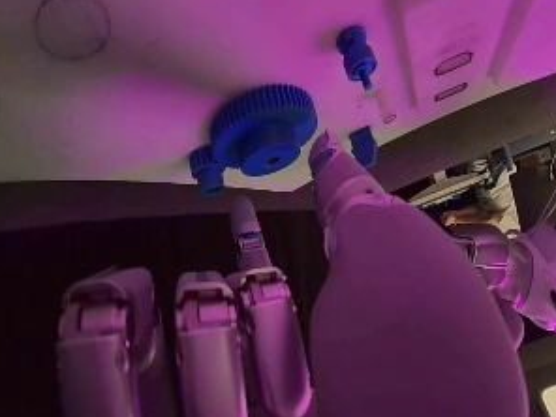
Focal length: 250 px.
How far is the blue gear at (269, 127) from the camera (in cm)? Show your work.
Actual size ≈ 5.8 cm
Opposite edges: (214, 155), (313, 105)
Apparent size = √((313 − 214)² + (155 − 105)²) = 111 px
Depth = focal length × actual size / apparent size = 250 × 5.8 / 111 = 13.1 cm
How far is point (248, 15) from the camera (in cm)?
7.1
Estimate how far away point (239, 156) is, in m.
0.133
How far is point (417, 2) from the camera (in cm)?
7.5
